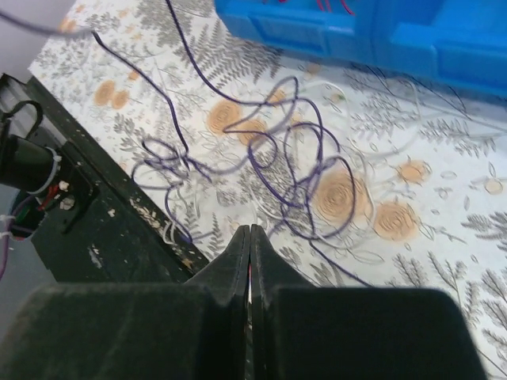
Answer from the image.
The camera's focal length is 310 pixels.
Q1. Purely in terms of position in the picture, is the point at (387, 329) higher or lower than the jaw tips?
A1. lower

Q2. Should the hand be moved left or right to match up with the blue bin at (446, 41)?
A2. right

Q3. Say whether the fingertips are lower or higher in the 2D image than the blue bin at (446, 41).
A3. lower

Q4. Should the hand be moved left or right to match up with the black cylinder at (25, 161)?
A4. left

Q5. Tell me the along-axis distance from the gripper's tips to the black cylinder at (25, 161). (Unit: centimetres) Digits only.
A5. 18.3

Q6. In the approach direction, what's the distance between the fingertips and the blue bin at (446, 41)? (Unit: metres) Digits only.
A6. 0.106

